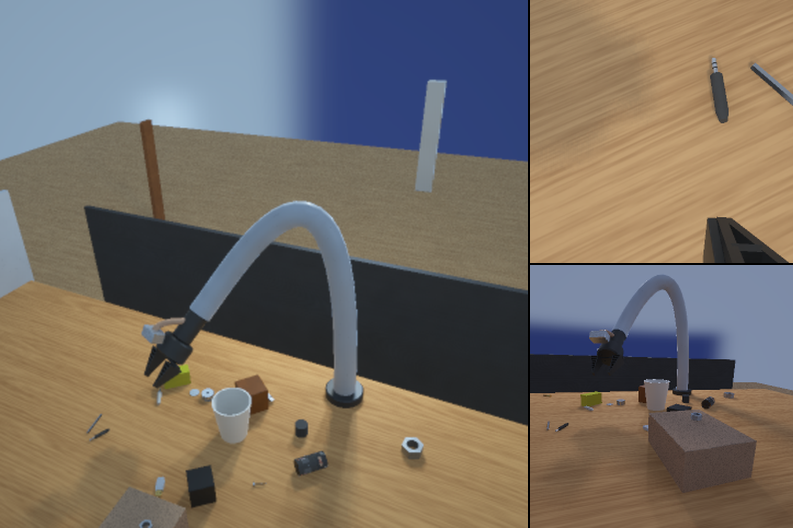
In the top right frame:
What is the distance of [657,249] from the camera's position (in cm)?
20.6

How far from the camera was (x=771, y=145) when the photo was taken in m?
0.232

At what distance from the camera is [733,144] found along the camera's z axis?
0.766 ft

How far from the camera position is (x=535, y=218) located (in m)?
0.217

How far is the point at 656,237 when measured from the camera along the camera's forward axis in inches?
8.22

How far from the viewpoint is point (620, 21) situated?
28.6 centimetres
